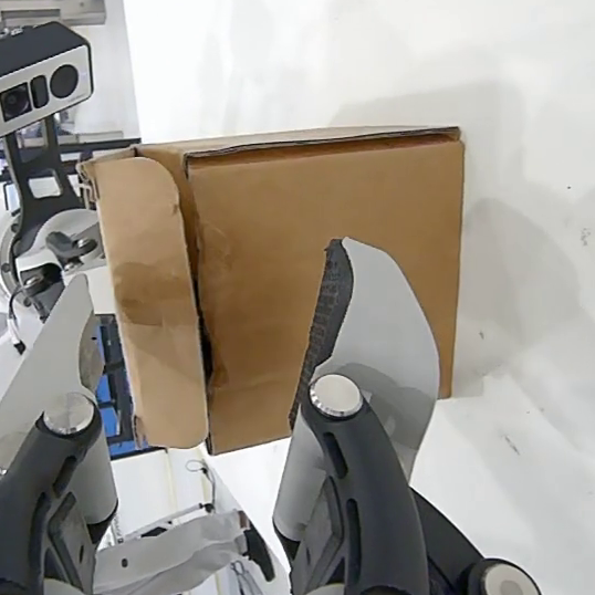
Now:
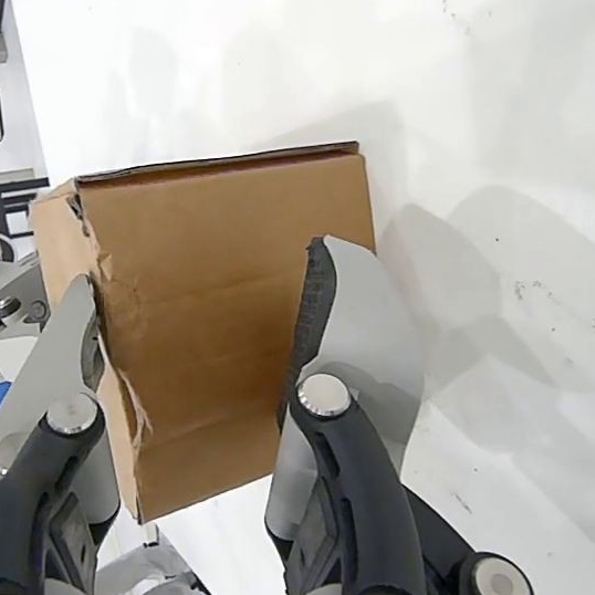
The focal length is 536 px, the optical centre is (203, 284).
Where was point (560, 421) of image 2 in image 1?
out of view
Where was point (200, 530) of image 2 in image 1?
[258, 477]
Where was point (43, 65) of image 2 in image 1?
[143, 25]
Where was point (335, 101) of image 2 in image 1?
[425, 54]
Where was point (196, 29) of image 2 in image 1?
out of view
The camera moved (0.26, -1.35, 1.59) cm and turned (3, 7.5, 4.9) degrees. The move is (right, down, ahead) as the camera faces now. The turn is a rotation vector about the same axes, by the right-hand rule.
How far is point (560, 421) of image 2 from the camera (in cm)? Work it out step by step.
In image 1: out of view, so can't triangulate
Estimated depth ≈ 10.7 cm
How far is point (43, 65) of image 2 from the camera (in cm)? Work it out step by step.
In image 1: (143, 25)
Lens distortion: too large to triangulate
Estimated depth ≈ 48.8 cm
